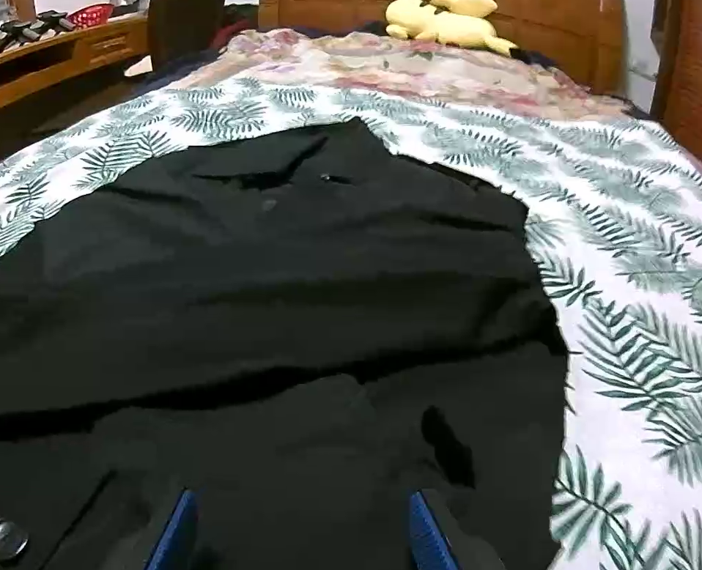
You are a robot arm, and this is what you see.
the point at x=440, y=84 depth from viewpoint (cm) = 112
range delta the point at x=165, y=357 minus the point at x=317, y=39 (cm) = -120
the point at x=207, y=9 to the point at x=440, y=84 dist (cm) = 77
